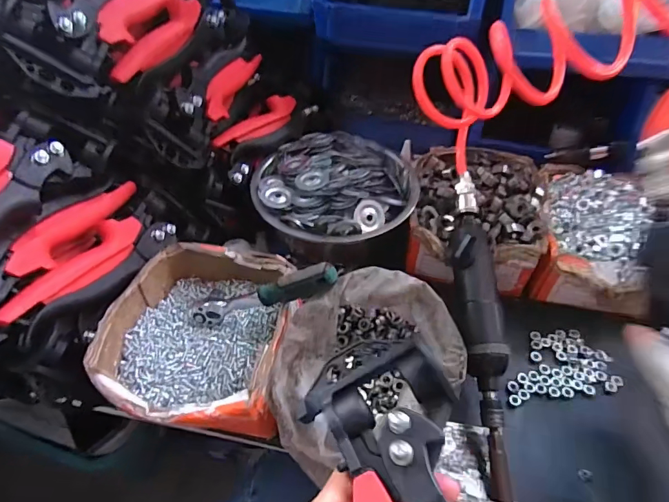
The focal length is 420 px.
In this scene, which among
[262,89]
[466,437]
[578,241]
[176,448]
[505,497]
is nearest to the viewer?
[505,497]

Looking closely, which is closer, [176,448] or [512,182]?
[512,182]

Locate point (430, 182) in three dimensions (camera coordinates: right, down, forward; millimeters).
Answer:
(110, -78, 478)

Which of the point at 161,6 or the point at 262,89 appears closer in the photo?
the point at 161,6

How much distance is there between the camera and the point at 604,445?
0.347 meters

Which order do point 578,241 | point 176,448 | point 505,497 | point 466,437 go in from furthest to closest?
point 176,448, point 578,241, point 466,437, point 505,497

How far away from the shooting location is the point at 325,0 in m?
0.505

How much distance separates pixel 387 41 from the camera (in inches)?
19.94

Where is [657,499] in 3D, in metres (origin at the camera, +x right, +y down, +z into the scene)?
(0.250, 0.192, 0.314)

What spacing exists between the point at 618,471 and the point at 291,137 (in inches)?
18.68

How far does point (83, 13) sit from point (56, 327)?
0.910ft

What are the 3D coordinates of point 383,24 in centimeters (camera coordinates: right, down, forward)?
(5.9, -27.1, 50.3)

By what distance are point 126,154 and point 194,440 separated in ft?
2.091

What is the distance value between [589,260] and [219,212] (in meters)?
0.394

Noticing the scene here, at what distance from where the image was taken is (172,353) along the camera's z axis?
36.7cm

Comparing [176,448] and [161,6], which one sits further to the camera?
[176,448]

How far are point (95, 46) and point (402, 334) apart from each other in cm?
38.8

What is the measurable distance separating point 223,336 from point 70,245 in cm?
16.1

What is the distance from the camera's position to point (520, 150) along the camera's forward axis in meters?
0.496

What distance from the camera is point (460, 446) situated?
1.147 feet

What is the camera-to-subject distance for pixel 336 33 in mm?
517

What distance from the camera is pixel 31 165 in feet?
1.156

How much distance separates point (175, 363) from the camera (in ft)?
1.183
